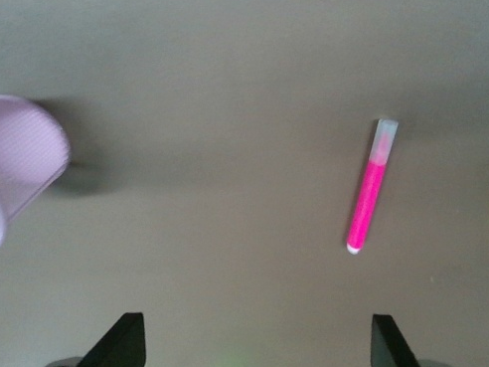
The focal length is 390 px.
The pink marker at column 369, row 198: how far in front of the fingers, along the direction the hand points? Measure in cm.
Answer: 18 cm.
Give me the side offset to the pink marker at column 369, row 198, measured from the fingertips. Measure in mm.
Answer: Right 87 mm.
